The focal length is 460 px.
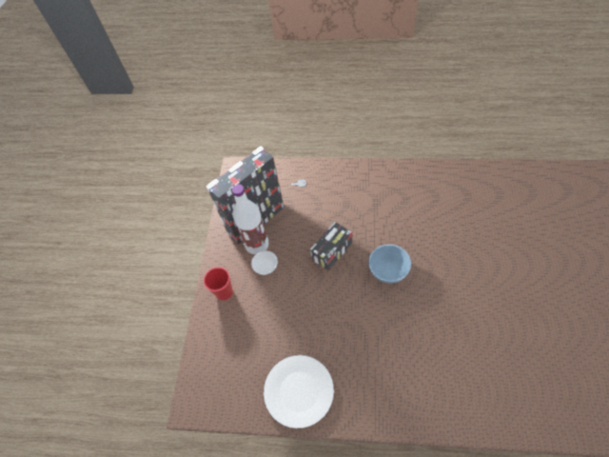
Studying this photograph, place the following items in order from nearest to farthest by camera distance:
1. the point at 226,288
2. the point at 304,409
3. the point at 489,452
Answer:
the point at 304,409, the point at 226,288, the point at 489,452

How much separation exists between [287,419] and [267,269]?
17.43 inches

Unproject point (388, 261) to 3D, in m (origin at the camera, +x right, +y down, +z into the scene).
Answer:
(0.259, 0.101, 1.421)

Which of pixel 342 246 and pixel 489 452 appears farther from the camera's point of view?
pixel 489 452

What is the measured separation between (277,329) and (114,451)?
0.999 meters

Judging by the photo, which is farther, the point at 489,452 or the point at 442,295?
the point at 489,452

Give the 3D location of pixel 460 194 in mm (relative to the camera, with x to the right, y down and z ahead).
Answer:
(516, -112, 1531)

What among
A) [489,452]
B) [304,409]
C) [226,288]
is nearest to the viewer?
[304,409]

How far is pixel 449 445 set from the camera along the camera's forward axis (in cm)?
115.1

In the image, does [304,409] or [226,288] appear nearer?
[304,409]

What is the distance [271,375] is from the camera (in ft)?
4.135

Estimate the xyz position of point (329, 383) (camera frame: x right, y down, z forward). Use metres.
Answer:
(0.067, 0.413, 1.237)

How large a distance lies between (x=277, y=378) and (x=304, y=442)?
667 mm

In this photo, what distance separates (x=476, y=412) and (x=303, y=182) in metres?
0.882

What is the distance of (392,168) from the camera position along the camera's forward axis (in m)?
1.609

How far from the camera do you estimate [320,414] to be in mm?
1199

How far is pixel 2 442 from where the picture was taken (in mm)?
1876

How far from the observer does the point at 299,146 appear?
2.554 metres

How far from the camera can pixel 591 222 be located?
143.7 cm

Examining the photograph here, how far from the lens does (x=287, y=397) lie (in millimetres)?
1239

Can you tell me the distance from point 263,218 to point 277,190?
0.354ft

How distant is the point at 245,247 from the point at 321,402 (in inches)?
20.48

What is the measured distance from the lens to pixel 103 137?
270.9cm
